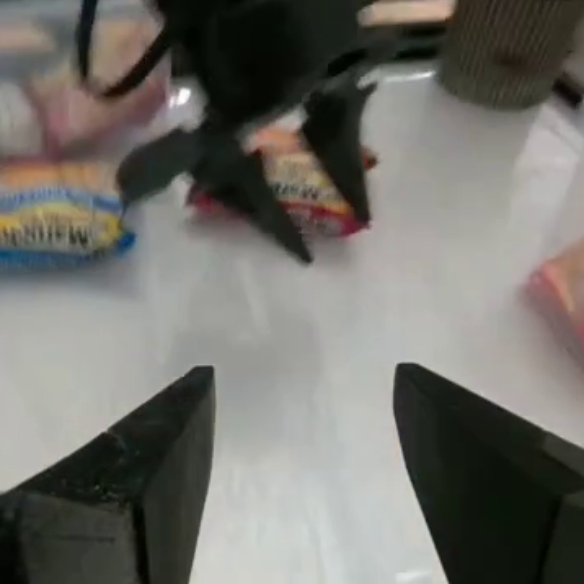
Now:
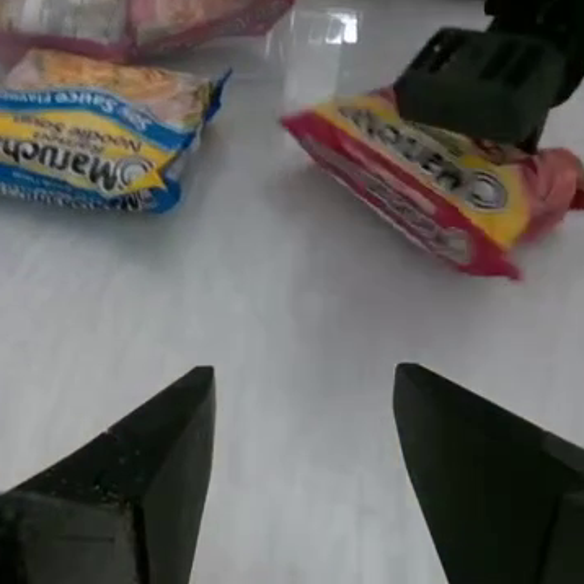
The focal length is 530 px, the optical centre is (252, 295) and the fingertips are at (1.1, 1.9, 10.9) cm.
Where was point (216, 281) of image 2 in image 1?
[171, 291]
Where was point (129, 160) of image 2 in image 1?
[92, 224]
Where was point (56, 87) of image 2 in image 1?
[21, 189]
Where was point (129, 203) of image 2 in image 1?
[100, 253]
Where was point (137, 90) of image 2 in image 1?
[76, 178]
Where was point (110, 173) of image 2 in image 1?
[82, 236]
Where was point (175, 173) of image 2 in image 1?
[127, 224]
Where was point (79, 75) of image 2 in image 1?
[33, 178]
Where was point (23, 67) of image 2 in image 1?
out of view
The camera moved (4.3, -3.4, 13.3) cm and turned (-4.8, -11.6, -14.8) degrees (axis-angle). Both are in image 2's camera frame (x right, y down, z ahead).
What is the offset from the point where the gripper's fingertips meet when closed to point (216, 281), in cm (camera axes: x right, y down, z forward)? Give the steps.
In image 1: (171, 291)
Lens distortion: small
Corrected for the turn = (171, 291) rotated by (4.8, 11.6, 14.8) degrees = (287, 240)
Shift in x = 287 - 216 = 71 px
Pixels from centre = 287 - 252 = 35 px
Depth = (focal length * move right - pixels from centre * move ahead) / shift = (530 * 4.3 - 35 * 13.3) / 71 = (2279 - 465.5) / 71 = 1813.5 / 71 = 25.5 cm
Right of the camera = (x - centre x) * depth / focal length = (216 - 252) * 25.5 / 530 = -1.7 cm
Down from the camera = (y - centre y) * depth / focal length = (281 - 295) * 25.5 / 530 = -0.7 cm
Offset = (right, down, depth) - fingertips = (-1.7, -0.7, 25.5) - (1.1, 1.9, 10.9) = (-2.8, -2.6, 14.6) cm
If I closed now, would that point be between the fingertips? no
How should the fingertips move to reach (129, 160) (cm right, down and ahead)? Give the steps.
In image 1: (92, 224)
Lens distortion: small
Corrected for the turn = (92, 224) rotated by (4.8, 11.6, 14.8) degrees = (229, 157)
Shift in x = 229 - 129 = 100 px
Pixels from centre = 229 - 252 = -23 px
Depth = (focal length * move right - pixels from centre * move ahead) / shift = (530 * 4.3 - (-23) * 13.3) / 100 = (2279 - (-305.9)) / 100 = 2584.9 / 100 = 25.8 cm
Right of the camera = (x - centre x) * depth / focal length = (129 - 252) * 25.8 / 530 = -6.0 cm
Down from the camera = (y - centre y) * depth / focal length = (160 - 295) * 25.8 / 530 = -6.6 cm
Offset = (right, down, depth) - fingertips = (-6.0, -6.6, 25.8) - (1.1, 1.9, 10.9) = (-7.1, -8.5, 14.9) cm
If I closed now, would that point be between the fingertips? no
